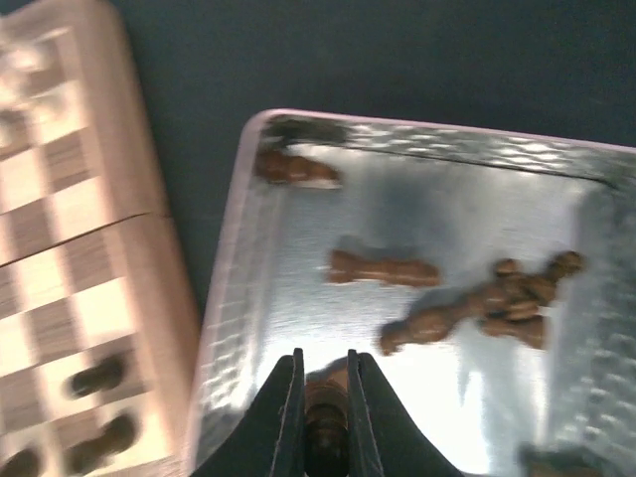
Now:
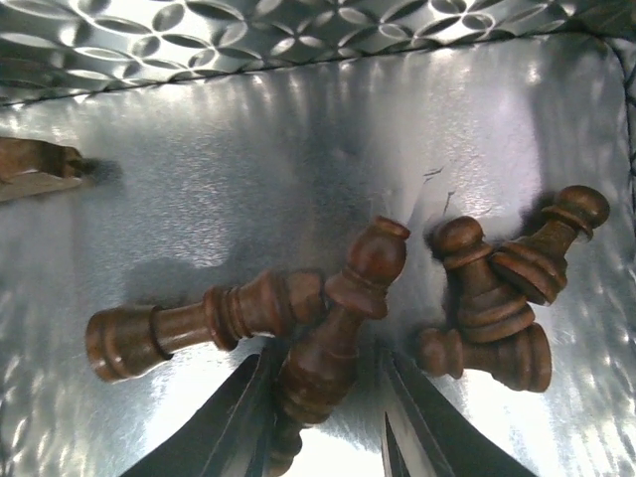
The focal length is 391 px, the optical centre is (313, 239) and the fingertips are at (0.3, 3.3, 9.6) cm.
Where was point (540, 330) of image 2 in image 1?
[541, 319]
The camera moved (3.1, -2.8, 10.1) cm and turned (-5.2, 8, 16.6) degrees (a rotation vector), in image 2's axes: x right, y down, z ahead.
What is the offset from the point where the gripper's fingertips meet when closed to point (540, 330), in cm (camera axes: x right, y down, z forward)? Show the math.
In image 1: (541, 319)
Lens distortion: small
Without the rotation = (541, 319) rotated by (5.2, -8, -16.6) degrees = (479, 223)
Shift in y = 223 − 330 = -107 px
Pixels from centre = 223 − 239 = -16 px
Depth = (focal length × move down − pixels from centre × move ahead) ÷ shift = (391 × (-2.8) − (-16) × 10.1) ÷ (-107) = (-1094.8 − (-161.6)) ÷ (-107) = -933.2 ÷ (-107) = 8.7 cm
Right of the camera = (x − centre x) × depth ÷ focal length = (540 − 313) × 8.7 ÷ 391 = 5.1 cm
Down from the camera = (y − centre y) × depth ÷ focal length = (330 − 239) × 8.7 ÷ 391 = 2.0 cm
From the fingertips = (right, down, depth) − fingertips = (5.1, 2.0, 8.7) − (0.3, 3.3, 9.6) = (4.8, -1.3, -0.9) cm
Would closing now pinch that exact spot? maybe
